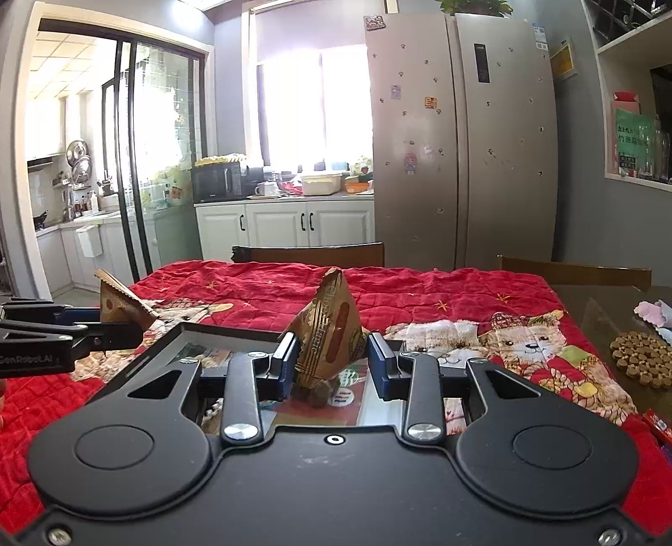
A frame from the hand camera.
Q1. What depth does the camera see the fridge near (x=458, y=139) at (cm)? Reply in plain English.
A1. The estimated depth of the fridge near (x=458, y=139) from the camera is 125.3 centimetres.

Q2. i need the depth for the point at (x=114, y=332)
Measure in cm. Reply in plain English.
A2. The point at (x=114, y=332) is at a depth of 16.8 centimetres.

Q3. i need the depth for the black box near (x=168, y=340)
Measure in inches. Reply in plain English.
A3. Looking through the camera, the black box near (x=168, y=340) is about 15.3 inches away.

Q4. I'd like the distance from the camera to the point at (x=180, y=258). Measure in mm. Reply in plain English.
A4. Seen from the camera, the point at (x=180, y=258) lies at a depth of 2232 millimetres.

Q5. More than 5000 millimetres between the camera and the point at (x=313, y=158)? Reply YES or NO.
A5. NO

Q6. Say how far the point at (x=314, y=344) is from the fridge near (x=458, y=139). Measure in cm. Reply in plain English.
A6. The fridge near (x=458, y=139) lies at a distance from the point at (x=314, y=344) of about 139.4 centimetres.

